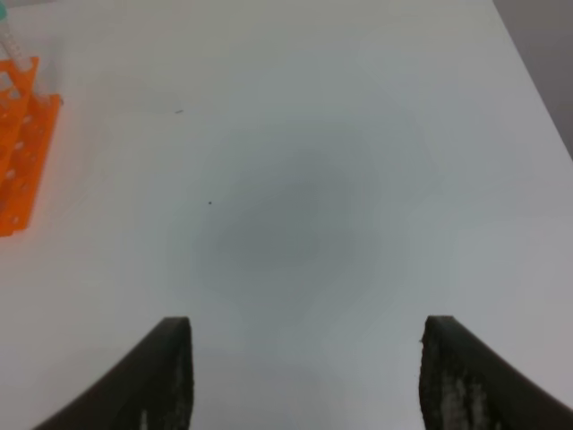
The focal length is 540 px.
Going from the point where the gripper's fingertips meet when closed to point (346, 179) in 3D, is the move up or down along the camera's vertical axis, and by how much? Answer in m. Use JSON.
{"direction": "up", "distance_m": 0.062}

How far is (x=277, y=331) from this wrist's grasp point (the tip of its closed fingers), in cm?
28.3

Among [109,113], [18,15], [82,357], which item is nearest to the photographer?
[82,357]

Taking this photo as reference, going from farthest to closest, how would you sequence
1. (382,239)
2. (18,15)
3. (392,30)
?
(18,15)
(392,30)
(382,239)

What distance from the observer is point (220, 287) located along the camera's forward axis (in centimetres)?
42.2

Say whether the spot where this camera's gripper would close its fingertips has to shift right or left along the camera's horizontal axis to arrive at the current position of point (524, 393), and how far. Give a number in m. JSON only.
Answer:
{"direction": "right", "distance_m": 0.044}

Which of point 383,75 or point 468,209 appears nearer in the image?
point 468,209

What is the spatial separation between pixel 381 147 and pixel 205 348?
237 millimetres

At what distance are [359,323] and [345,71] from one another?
27.9cm

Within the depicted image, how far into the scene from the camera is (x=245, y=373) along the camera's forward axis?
0.382 metres

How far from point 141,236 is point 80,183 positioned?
0.294 feet

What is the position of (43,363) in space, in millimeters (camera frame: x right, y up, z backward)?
(-42, -25, -95)

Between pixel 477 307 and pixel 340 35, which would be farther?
pixel 340 35

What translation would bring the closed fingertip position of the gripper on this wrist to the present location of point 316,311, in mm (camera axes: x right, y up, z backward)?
(18, -41, -285)

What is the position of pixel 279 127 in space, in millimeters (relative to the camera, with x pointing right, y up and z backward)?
(-9, 84, -520)

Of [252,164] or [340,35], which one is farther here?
[340,35]

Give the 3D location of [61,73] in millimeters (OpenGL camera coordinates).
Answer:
(-244, 152, -591)

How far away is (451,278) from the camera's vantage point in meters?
0.414

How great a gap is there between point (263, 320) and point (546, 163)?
27.8 centimetres

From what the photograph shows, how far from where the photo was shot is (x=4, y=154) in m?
0.453

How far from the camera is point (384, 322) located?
39.6cm

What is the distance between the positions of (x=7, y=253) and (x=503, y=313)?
0.394 m

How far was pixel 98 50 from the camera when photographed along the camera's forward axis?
1.999 ft

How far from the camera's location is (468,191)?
18.15 inches

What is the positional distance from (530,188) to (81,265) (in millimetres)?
374

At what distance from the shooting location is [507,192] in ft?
1.502

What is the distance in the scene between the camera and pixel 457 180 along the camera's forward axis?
18.42 inches
